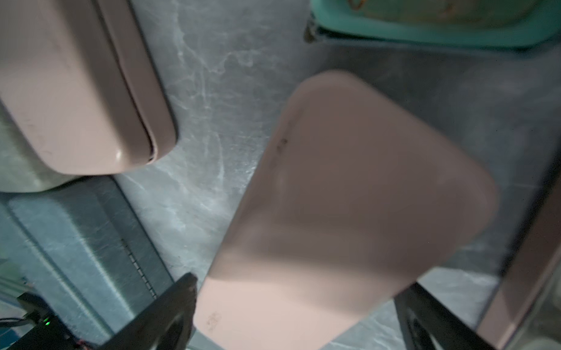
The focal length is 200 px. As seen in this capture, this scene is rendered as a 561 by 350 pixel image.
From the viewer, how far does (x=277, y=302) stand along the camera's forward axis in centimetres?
9.3

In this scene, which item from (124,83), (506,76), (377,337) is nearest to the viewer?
(506,76)

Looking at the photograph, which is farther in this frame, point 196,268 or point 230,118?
point 196,268

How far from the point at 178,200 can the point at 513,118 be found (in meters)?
0.17

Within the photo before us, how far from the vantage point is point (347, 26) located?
0.196ft

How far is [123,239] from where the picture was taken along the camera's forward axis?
0.15m

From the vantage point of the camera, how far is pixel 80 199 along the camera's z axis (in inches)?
5.10

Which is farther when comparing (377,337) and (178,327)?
(377,337)

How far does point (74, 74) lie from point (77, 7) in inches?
0.85

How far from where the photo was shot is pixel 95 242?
13.5 centimetres

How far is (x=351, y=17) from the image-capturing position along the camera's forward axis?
0.06m

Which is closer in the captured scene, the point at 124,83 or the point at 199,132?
the point at 124,83

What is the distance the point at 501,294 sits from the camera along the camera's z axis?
94 millimetres

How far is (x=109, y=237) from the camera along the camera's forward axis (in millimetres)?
141

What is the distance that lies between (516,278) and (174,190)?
0.18 metres

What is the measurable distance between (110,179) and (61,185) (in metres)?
0.02

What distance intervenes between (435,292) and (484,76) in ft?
0.32

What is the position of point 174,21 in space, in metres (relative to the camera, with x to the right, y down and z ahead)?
(-0.047, -0.064, 0.091)

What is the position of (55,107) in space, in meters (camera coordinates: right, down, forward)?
(-0.099, -0.028, 0.092)

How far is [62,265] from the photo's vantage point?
0.16 meters

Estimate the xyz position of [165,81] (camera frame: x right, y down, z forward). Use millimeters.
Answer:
(-59, -45, 105)

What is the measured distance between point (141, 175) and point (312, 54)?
0.13 meters

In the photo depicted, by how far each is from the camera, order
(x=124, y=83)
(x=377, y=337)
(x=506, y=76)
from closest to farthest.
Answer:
(x=506, y=76), (x=124, y=83), (x=377, y=337)
